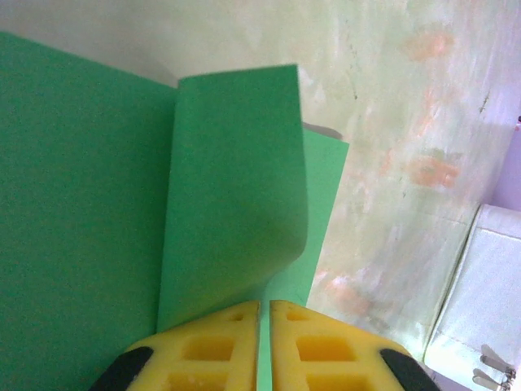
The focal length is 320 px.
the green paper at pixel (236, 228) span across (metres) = 0.030
